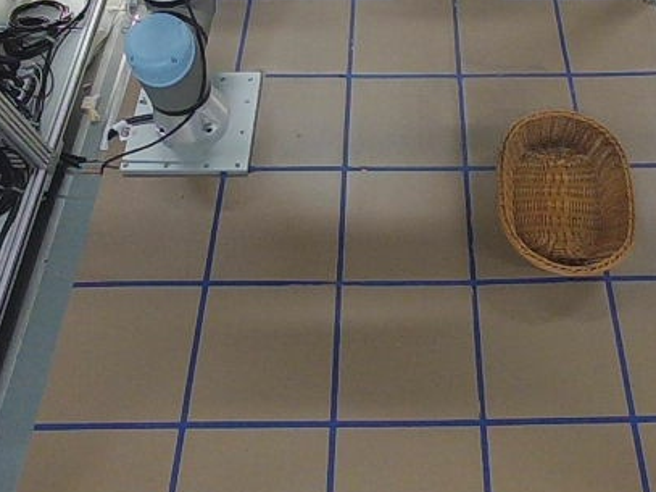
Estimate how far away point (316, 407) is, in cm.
96.0
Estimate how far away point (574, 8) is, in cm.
139.8
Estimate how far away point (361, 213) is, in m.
1.133
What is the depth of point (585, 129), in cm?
115.4
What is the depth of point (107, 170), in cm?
118.6
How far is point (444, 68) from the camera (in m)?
1.313
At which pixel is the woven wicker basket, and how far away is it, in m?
(576, 165), 1.162 m
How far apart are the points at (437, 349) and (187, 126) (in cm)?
62.9
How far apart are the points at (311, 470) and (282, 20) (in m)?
0.965
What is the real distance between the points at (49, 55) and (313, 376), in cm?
187.1
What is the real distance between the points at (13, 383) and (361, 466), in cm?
140.0
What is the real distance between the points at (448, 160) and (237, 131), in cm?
43.5
